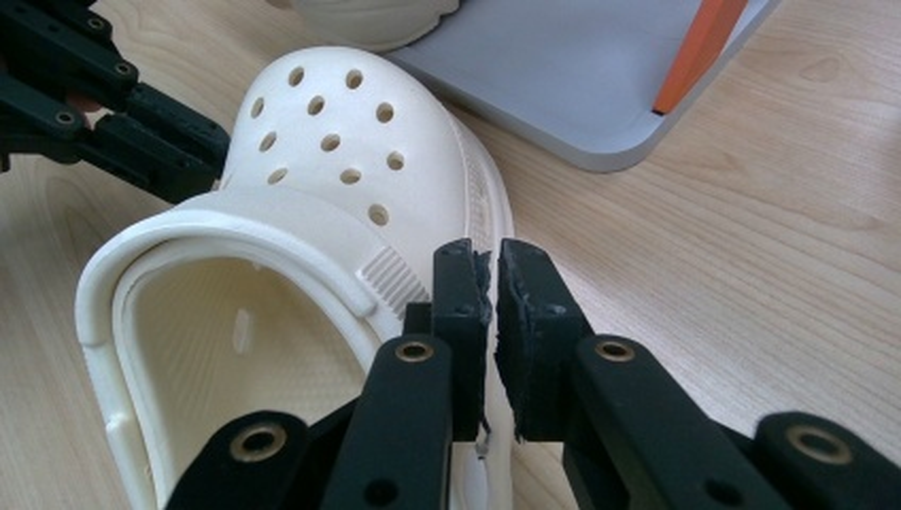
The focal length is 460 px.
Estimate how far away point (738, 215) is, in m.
0.17
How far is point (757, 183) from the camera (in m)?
0.18
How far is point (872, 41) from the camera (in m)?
0.19
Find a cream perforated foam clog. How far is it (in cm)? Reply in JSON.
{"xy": [245, 294], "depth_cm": 16.3}
